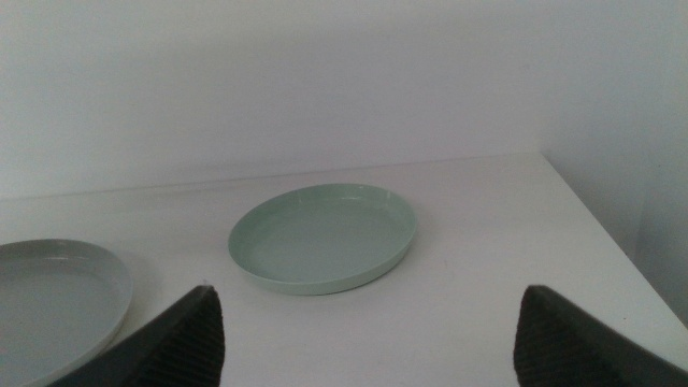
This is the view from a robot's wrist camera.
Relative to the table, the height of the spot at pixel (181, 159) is 1.4 in.
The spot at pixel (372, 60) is 5.4 in above the table.
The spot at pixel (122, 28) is 8.0 in above the table.
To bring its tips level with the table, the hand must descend 6.8 in.
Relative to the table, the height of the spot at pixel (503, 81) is 3.8 in.
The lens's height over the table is 10.0 in.
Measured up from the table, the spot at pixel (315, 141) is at 1.7 in.
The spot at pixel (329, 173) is 0.0 in above the table.
